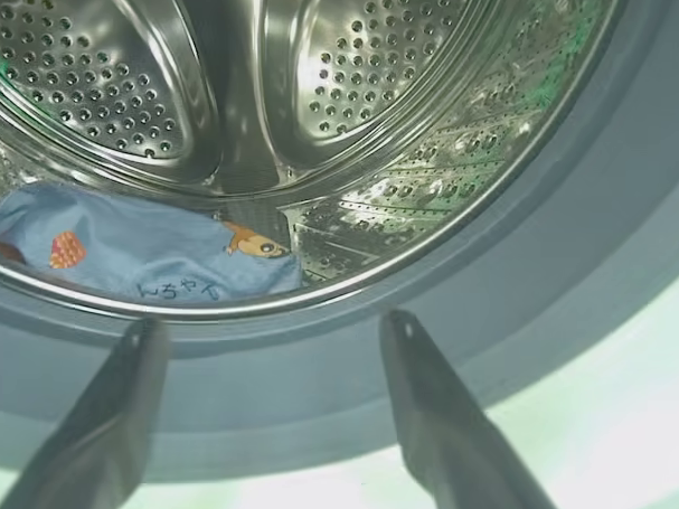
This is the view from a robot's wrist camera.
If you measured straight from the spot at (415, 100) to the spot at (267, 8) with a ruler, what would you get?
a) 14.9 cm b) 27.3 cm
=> a
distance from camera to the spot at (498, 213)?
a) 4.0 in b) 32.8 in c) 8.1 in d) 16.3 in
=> c
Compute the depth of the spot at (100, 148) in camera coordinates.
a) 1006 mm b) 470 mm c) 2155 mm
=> b
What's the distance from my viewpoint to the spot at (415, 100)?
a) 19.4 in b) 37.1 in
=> a
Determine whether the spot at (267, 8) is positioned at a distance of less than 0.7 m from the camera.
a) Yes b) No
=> a
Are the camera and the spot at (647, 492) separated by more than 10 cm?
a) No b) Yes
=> b
